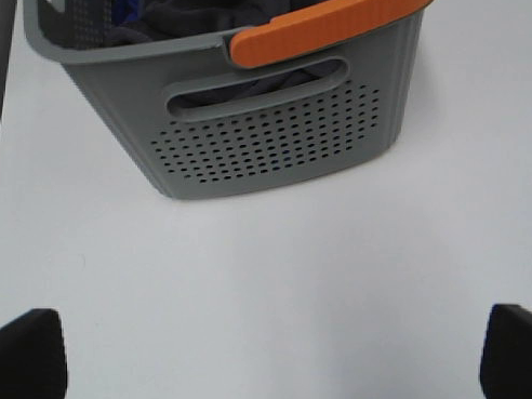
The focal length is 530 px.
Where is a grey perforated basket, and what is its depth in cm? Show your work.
Location: (317, 128)
Edges: (69, 74), (402, 115)
Span in the image = sqrt((402 - 69)^2 + (115 - 74)^2) = 336 px
Real span ≈ 24.9 cm
Distance from the camera = focal length * real span / span in the image = 530 * 24.9 / 336 = 39.3 cm
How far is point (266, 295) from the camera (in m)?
0.427
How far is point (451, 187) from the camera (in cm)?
44.7
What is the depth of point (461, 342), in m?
0.389
